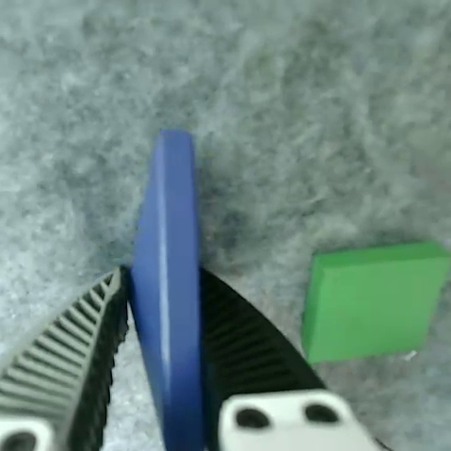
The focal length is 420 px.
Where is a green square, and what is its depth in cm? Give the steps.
Location: (375, 301)
Edge pixels: (305, 309), (439, 294)
Span in pixels = √((439 − 305)² + (309 − 294)²) = 135 px
True span ≈ 3.6 cm
Depth = focal length × true span ÷ span in pixels = 420 × 3.6 ÷ 135 = 11.2 cm
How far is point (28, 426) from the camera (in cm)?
7.2
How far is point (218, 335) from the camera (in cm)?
9.9
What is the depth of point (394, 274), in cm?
11.4
